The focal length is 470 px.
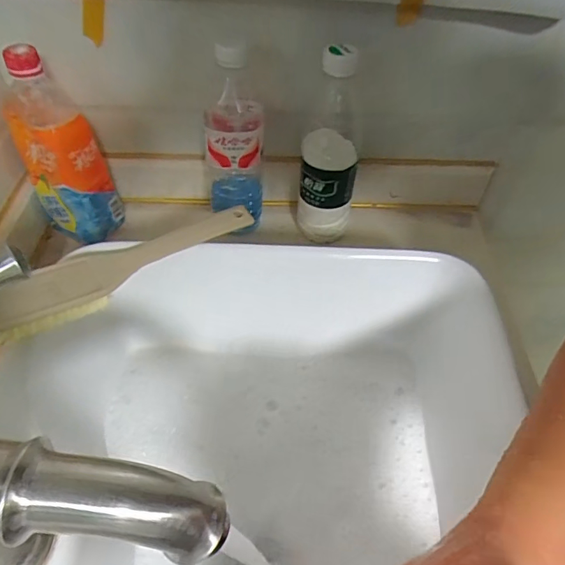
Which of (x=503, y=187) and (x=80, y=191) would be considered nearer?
(x=80, y=191)

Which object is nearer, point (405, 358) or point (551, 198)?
point (405, 358)

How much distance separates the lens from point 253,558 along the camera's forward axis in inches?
13.66

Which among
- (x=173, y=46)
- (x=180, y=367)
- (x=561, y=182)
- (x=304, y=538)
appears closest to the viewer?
(x=304, y=538)

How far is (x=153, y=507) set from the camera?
0.171 m

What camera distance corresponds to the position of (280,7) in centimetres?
45.1

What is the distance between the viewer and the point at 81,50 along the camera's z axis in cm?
47.8

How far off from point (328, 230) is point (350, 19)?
8.87 inches

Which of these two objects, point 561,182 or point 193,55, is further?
point 561,182

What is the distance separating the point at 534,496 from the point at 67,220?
1.684 ft

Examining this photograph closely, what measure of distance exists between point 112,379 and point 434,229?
0.451 meters

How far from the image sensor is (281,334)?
1.443 feet

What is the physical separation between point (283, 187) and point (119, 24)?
0.260 metres

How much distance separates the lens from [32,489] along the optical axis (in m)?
0.165

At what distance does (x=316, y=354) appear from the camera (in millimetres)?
443

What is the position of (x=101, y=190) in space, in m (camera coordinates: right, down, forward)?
(-0.200, -0.101, 0.516)

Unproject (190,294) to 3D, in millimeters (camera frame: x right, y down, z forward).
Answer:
(-82, 11, 418)

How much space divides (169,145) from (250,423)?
352 millimetres

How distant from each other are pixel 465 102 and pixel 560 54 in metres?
0.106

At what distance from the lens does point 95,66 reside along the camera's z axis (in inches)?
19.44

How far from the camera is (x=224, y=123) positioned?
52.0 centimetres

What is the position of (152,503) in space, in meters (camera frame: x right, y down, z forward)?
(-0.048, 0.081, 0.172)

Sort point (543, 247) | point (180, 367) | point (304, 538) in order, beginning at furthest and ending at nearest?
point (543, 247) → point (180, 367) → point (304, 538)
